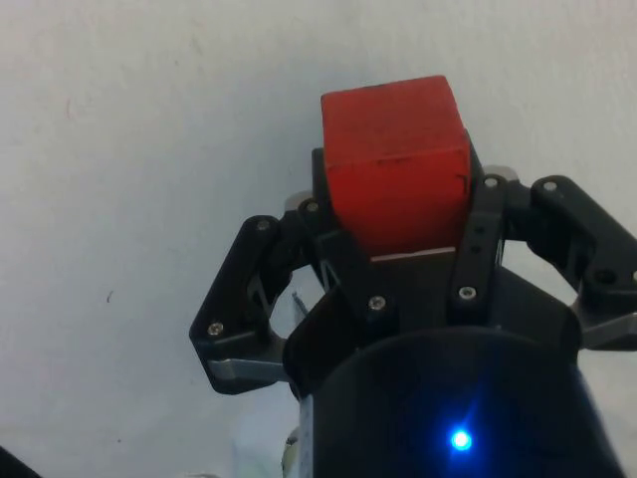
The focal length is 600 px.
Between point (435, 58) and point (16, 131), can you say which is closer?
point (435, 58)

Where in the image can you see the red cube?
(396, 158)

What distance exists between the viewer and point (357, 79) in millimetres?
391

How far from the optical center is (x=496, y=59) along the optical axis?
384mm

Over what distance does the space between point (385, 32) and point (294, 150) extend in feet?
0.330

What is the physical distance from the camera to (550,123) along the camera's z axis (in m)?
0.413

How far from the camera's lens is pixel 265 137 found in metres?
0.417

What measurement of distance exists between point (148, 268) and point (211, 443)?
252 millimetres

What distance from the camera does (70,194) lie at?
17.53 inches

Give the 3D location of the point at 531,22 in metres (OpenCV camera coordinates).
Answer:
(0.128, -0.137, 0.369)

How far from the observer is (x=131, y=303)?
1.698 feet

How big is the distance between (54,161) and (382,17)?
0.245 meters

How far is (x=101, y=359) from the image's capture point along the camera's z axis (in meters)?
0.565

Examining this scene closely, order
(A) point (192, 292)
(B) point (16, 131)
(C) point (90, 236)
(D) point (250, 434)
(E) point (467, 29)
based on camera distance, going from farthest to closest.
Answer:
(D) point (250, 434) → (A) point (192, 292) → (C) point (90, 236) → (B) point (16, 131) → (E) point (467, 29)

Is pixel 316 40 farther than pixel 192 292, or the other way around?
pixel 192 292

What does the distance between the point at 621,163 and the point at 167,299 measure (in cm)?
36.8

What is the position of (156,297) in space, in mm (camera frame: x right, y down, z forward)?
(-139, 40, 513)

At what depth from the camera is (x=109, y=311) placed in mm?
523
